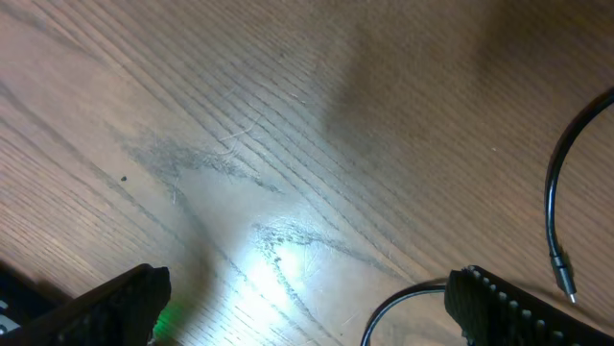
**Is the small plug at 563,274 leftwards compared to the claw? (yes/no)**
No

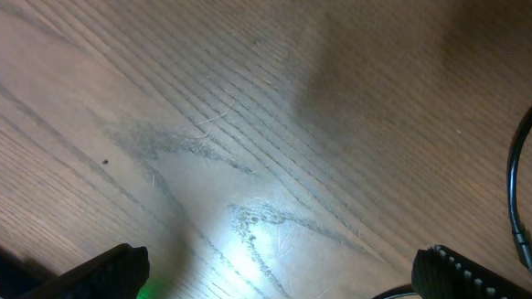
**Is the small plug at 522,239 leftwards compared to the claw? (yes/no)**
No

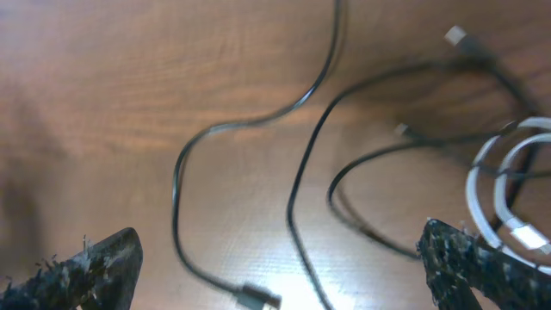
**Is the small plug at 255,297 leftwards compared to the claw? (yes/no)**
Yes

